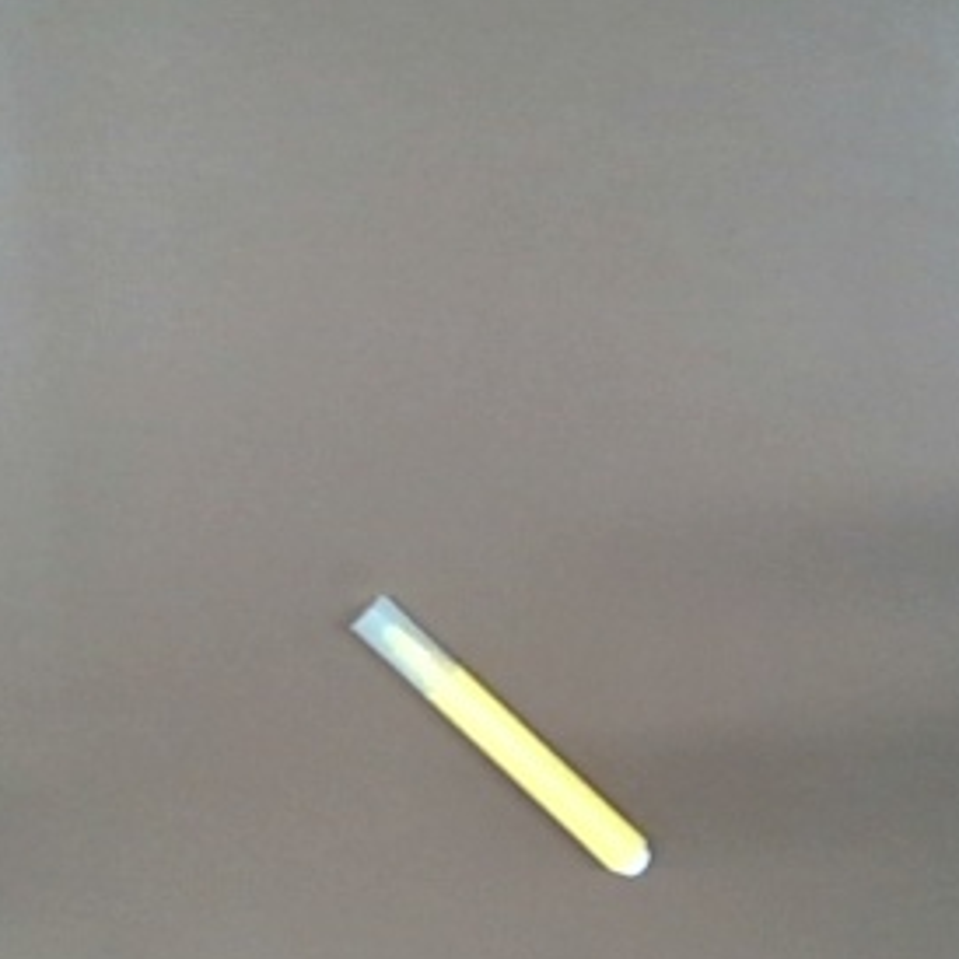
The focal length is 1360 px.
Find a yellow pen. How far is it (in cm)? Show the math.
Pixel: (502, 750)
Edge pixels: (366, 608), (643, 869)
Size in pixels = sqrt((643 - 366)^2 + (869 - 608)^2) = 381 px
True size: about 13.6 cm
Depth = focal length * true size / size in pixels = 1360 * 13.6 / 381 = 48.5 cm
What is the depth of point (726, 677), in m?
0.47
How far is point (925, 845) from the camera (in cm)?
48.6
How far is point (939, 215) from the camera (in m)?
0.44
